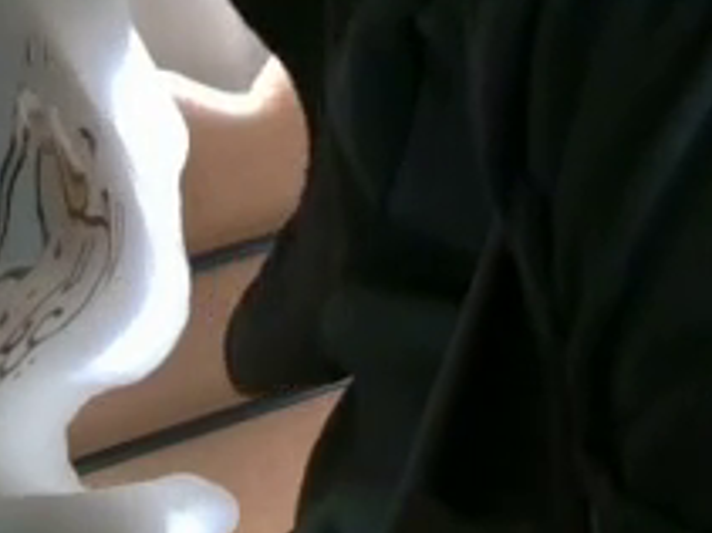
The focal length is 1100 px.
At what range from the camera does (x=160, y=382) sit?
122.1 cm

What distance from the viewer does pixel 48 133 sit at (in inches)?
19.27

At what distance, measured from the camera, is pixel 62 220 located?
1.656ft

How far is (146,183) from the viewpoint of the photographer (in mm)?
726

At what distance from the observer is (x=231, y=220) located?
126.8 centimetres

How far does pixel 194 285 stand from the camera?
1.247 metres

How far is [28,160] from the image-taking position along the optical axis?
1.489 feet
